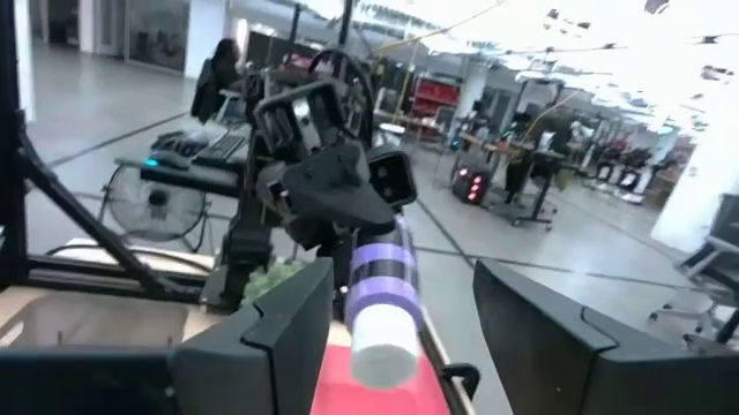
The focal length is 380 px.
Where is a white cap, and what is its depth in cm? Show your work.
Pixel: (383, 327)
Edges: (385, 304), (385, 389)
Apparent span = 389 - 304 = 85 px
Physical span ≈ 3.2 cm
Depth = focal length · physical span / apparent span = 380 · 3.2 / 85 = 14.3 cm
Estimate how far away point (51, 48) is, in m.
5.864
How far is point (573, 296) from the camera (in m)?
3.346
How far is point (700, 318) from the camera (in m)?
3.362
